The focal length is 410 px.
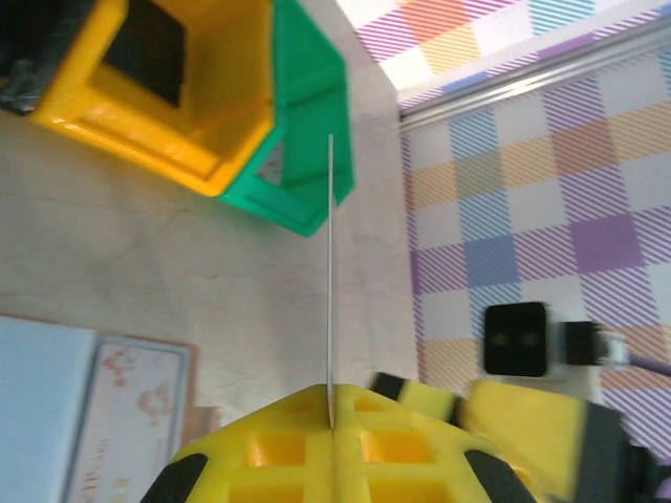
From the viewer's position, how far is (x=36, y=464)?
182mm

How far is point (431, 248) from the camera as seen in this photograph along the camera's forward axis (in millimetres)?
804

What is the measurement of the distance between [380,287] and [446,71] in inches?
18.39

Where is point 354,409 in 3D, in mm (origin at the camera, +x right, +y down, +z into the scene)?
(5, 30, 79)

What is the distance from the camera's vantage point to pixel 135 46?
0.927 feet

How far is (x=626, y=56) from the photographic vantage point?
70.5cm

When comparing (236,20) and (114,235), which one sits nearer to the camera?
(114,235)

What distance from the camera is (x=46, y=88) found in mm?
189

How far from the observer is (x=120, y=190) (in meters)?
0.261

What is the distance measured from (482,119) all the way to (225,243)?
0.677 m

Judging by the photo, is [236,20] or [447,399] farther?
[236,20]

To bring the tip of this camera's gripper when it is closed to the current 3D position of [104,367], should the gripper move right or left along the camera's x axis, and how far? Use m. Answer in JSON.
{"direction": "left", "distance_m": 0.123}

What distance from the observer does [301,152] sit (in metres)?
0.410

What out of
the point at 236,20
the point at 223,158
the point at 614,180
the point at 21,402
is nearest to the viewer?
the point at 21,402

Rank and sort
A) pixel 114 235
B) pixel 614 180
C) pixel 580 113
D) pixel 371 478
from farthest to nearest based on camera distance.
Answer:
pixel 580 113 > pixel 614 180 > pixel 114 235 > pixel 371 478

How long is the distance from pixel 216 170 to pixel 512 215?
618 millimetres

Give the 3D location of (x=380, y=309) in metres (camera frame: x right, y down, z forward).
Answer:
(0.071, 0.080, 0.580)

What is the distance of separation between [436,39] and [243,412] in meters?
0.678

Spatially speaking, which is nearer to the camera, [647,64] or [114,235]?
[114,235]

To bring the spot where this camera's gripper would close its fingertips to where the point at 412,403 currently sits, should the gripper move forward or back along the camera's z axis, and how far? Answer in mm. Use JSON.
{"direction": "forward", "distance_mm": 94}

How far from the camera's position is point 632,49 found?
2.281 feet

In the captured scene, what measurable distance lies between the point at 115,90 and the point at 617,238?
0.713 meters

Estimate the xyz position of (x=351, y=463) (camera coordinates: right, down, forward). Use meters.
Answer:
(0.003, 0.031, 0.060)

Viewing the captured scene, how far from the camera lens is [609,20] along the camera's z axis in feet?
2.228

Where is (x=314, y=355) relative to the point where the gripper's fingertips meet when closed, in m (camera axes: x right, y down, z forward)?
(-0.016, 0.069, 0.325)

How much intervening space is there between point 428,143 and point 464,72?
15.1 cm

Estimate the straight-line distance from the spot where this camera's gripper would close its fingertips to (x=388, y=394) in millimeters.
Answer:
97
